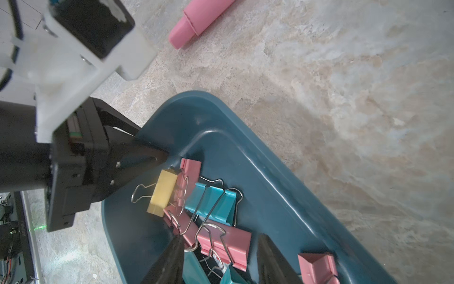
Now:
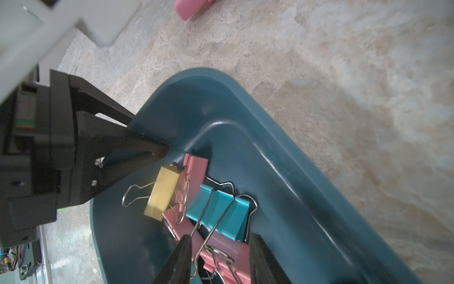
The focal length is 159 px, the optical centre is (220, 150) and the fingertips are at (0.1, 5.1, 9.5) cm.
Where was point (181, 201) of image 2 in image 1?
[180, 196]
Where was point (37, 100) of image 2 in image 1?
[78, 118]
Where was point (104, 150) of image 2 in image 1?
[123, 156]
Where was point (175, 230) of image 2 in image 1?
[176, 219]
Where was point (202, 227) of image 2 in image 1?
[198, 217]
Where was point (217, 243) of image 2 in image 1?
[211, 227]
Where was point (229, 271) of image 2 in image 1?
[223, 248]
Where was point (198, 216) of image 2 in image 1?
[195, 207]
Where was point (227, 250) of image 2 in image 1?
[219, 231]
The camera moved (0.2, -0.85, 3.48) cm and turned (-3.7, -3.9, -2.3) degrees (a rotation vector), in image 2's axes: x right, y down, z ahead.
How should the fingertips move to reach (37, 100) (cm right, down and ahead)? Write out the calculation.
Match in image 1: (78, 118)
Lens distortion: small
Corrected for the turn = (78, 118) rotated by (3.7, 3.9, 2.3) degrees = (96, 104)
Shift in x = 96 − 37 = 59 px
Pixels from centre = 96 − 220 = -124 px
Depth = (focal length × move right − pixels from centre × move ahead) ÷ shift = (159 × 0.2 − (-124) × 3.48) ÷ 59 = (31.8 − (-431.52)) ÷ 59 = 463.32 ÷ 59 = 7.9 cm
Right of the camera ≈ -9.0 cm
Down from the camera ≈ -2.3 cm
Offset = (right, down, depth) − fingertips = (-9.0, -2.3, 7.9) − (0.1, 5.1, 9.5) = (-9.1, -7.4, -1.6) cm
Between the fingers? no
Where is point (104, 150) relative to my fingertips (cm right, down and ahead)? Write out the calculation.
Match in image 1: (123, 156)
Lens distortion: small
Corrected for the turn = (123, 156) rotated by (3.7, 3.9, 2.3) degrees = (137, 142)
Shift in x = 137 − 104 = 33 px
Pixels from centre = 137 − 220 = -83 px
Depth = (focal length × move right − pixels from centre × move ahead) ÷ shift = (159 × 0.2 − (-83) × 3.48) ÷ 33 = (31.8 − (-288.84)) ÷ 33 = 320.64 ÷ 33 = 9.7 cm
Right of the camera = (x − centre x) × depth ÷ focal length = (104 − 220) × 9.7 ÷ 159 = -7.1 cm
Down from the camera = (y − centre y) × depth ÷ focal length = (150 − 150) × 9.7 ÷ 159 = 0.0 cm
Offset = (right, down, depth) − fingertips = (-7.1, 0.0, 9.7) − (0.1, 5.1, 9.5) = (-7.2, -5.1, 0.2) cm
Between the fingers? no
